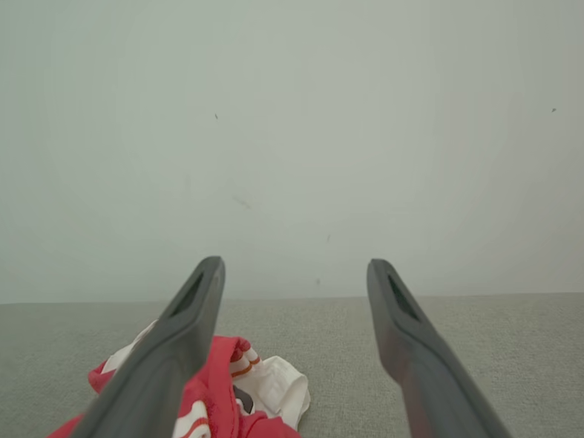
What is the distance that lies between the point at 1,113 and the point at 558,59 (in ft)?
3.297

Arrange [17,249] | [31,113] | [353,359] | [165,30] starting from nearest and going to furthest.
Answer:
[353,359]
[165,30]
[31,113]
[17,249]

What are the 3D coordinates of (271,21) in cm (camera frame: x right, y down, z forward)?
(-3.5, -32.1, 59.1)

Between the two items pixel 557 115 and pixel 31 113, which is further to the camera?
pixel 31 113

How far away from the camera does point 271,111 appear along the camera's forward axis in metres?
0.634

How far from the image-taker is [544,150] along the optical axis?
574mm

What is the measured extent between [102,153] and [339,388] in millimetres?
644

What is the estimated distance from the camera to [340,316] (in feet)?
1.343

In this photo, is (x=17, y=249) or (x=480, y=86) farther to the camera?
(x=17, y=249)

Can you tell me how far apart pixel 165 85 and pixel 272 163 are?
0.237 metres

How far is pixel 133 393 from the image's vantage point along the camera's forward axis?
0.068 metres

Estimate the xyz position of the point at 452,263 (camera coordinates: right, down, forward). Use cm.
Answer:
(29.3, 8.3, 66.5)

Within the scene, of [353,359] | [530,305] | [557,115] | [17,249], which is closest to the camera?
[353,359]

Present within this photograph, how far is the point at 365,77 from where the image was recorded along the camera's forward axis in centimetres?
59.0

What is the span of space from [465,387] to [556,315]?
1.329 feet

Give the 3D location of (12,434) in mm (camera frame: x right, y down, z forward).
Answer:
(-218, 168, 280)

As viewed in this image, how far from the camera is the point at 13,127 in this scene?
0.731 m

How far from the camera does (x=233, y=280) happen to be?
0.754 meters

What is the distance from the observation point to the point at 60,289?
84.4 centimetres

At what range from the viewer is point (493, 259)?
0.649m

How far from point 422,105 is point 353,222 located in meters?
0.232

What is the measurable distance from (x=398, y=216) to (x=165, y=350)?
2.015 ft

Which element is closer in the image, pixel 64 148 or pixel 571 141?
pixel 571 141
